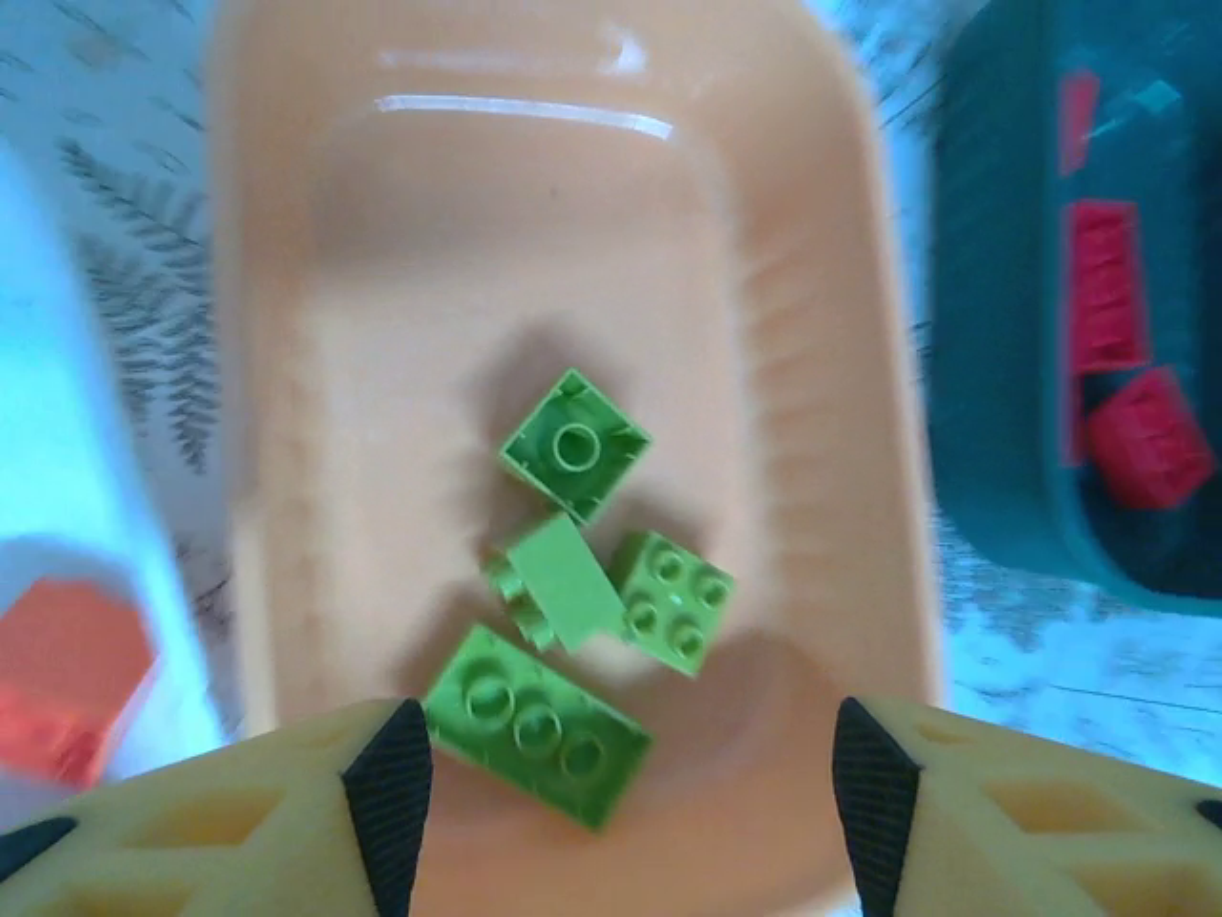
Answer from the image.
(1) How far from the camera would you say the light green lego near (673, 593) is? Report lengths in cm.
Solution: Close to 21.4 cm.
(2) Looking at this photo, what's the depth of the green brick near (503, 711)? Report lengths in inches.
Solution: 8.0 in or so.
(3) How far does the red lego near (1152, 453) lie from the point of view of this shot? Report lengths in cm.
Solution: It's about 28.6 cm away.
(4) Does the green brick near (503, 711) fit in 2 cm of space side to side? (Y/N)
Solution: N
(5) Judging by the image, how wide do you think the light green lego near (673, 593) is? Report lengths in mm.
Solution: About 36 mm, judging by the image.
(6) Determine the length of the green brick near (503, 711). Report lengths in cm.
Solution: 6.3 cm end to end.
